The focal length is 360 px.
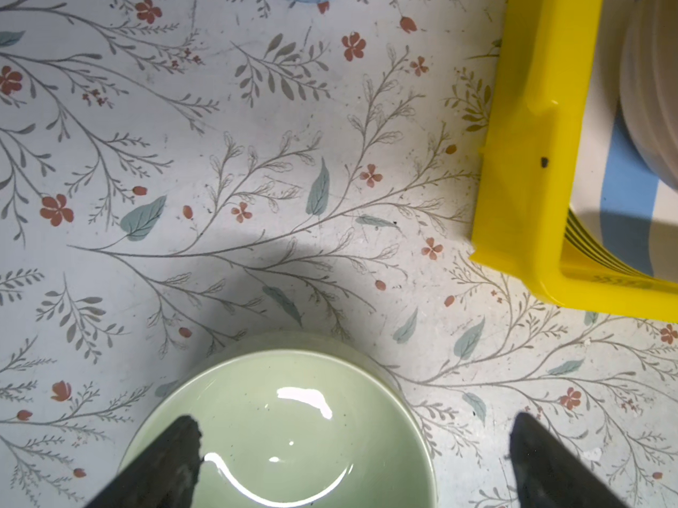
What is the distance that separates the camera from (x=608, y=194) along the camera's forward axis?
0.669ft

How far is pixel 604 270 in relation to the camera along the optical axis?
0.21 meters

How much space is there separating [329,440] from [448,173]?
0.19m

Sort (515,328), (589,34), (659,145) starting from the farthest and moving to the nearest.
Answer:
(515,328) → (659,145) → (589,34)

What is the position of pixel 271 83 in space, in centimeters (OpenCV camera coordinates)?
(-4.3, -10.2, 22.7)

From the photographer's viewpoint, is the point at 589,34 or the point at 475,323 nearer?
the point at 589,34

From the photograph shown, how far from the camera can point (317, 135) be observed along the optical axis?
0.23 m

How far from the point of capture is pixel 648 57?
0.514ft

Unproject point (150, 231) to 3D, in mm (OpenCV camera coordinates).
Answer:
(-118, -14, 230)

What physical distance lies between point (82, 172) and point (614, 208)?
319 mm

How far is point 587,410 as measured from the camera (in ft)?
0.87

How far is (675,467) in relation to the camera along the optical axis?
274 mm

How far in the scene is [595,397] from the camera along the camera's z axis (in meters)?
0.26

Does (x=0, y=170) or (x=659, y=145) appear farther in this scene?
(x=0, y=170)

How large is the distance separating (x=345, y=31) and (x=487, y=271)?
178 mm

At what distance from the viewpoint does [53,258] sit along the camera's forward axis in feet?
0.75

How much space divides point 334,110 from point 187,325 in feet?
0.53

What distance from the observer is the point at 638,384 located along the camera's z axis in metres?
0.27

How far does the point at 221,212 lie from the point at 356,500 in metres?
0.19

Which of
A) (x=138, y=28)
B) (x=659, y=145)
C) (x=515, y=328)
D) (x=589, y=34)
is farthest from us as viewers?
(x=515, y=328)

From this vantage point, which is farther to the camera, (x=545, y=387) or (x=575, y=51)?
(x=545, y=387)

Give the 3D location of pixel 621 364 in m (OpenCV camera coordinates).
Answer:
(0.208, 0.075, 0.263)

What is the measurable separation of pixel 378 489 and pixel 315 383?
6.9 cm
